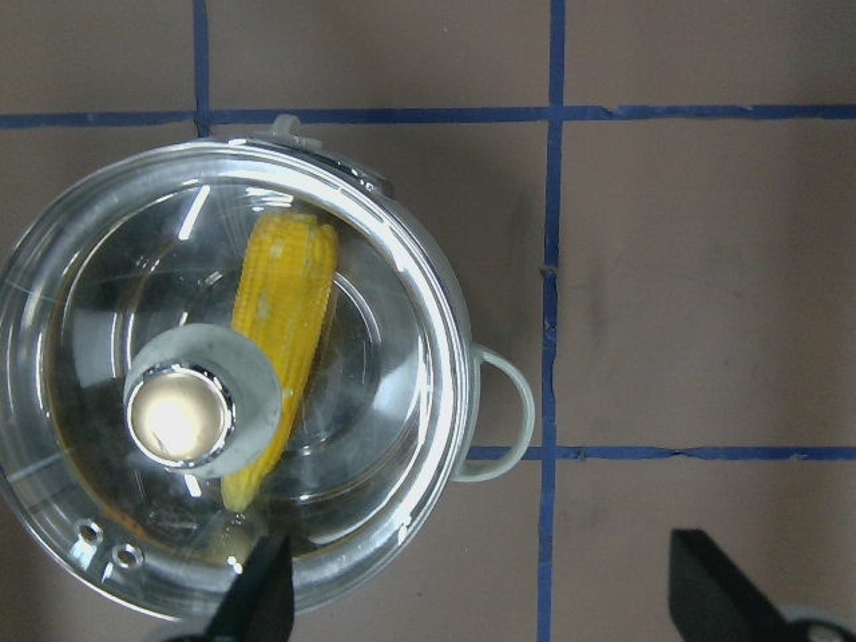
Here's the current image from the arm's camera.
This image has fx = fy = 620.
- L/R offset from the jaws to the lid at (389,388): left 1.6in
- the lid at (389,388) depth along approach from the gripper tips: 9.6in
